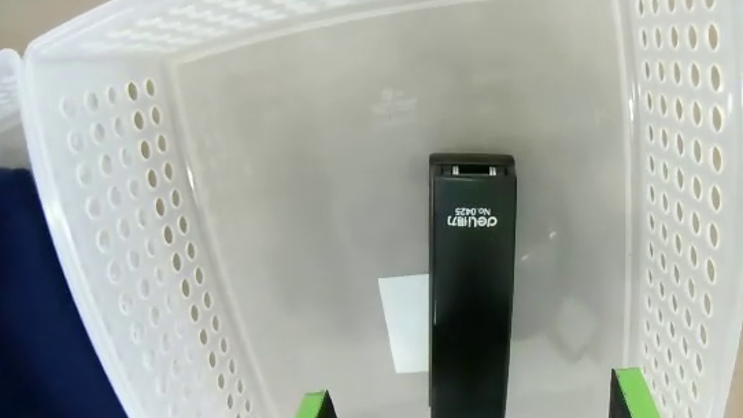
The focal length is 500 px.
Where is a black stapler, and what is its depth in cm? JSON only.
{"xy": [470, 306], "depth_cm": 16.7}
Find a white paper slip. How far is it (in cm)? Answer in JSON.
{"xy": [402, 321], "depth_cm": 22.1}
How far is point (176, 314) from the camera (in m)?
0.187
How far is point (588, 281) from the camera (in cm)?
20.8
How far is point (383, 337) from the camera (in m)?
0.225
